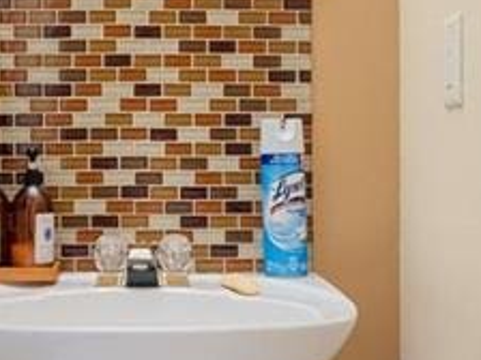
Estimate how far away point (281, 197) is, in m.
1.462
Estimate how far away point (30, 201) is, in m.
1.488
